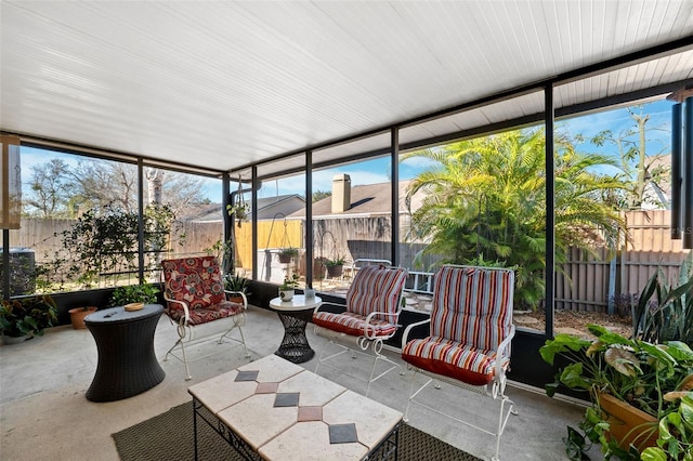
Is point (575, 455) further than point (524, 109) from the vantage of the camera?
No

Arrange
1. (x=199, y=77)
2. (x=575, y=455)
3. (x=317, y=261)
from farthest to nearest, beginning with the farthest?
(x=317, y=261)
(x=199, y=77)
(x=575, y=455)

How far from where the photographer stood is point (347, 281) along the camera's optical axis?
203 inches

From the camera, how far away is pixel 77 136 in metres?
4.05

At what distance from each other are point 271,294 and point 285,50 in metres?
4.03

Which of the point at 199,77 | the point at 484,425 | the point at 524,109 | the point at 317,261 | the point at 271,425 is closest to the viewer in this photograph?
the point at 271,425

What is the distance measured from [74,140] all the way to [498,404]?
6.04 m

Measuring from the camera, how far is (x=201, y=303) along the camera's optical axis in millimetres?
3584

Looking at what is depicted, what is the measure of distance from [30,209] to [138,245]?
137 cm

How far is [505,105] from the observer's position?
10.0ft

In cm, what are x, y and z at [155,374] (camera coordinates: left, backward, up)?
(178, -276, -134)

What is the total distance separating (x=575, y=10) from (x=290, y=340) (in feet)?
12.2

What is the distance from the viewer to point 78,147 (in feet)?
14.5

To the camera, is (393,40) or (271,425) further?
(393,40)

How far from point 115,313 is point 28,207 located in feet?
9.50

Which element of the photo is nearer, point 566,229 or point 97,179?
point 566,229

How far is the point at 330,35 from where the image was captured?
2004 mm

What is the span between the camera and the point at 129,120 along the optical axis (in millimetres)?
3467

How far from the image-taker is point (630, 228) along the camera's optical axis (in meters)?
3.33

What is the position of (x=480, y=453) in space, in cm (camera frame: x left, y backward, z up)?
(-84, -187, -141)

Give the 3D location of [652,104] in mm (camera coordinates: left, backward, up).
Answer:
(-3308, -3211, 1364)

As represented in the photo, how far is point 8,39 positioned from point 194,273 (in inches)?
98.4

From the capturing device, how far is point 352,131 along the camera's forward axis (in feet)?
13.0
